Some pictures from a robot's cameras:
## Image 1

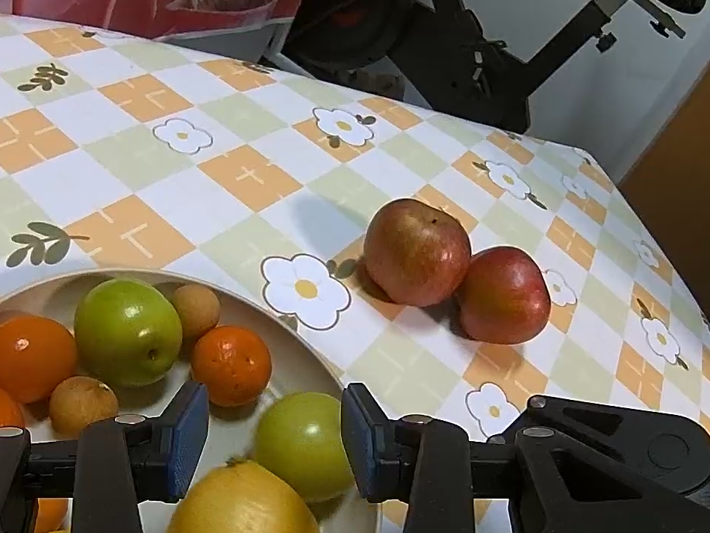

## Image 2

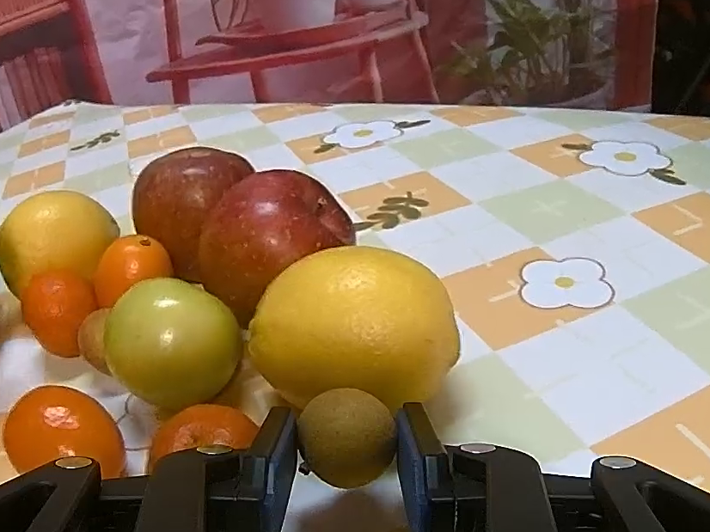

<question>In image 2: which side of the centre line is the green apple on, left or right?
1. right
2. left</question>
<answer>2.</answer>
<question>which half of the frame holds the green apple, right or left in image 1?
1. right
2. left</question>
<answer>2.</answer>
